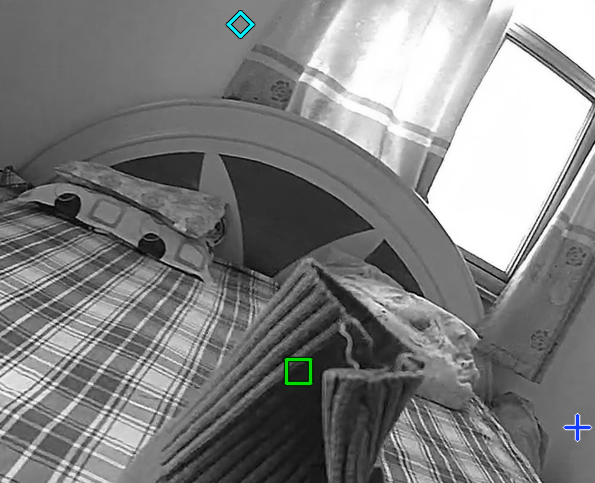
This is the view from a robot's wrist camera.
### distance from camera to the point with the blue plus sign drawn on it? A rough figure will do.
It's roughly 1.9 m from the lens.

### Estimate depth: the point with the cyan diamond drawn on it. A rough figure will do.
It's roughly 1.7 m from the lens.

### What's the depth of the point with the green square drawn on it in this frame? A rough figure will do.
0.1 m.

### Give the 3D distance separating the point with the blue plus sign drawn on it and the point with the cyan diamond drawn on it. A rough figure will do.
Estimated: 2.2 m.

